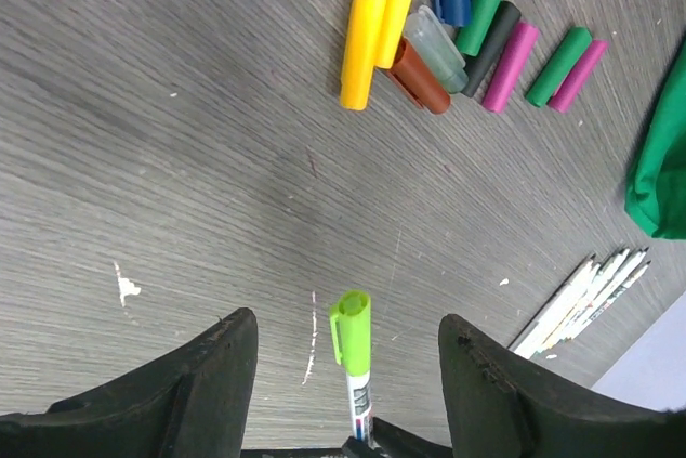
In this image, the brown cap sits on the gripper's right.
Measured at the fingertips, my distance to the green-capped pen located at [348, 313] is 0.9 centimeters.
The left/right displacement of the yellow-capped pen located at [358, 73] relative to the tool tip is 0.4 centimeters right.
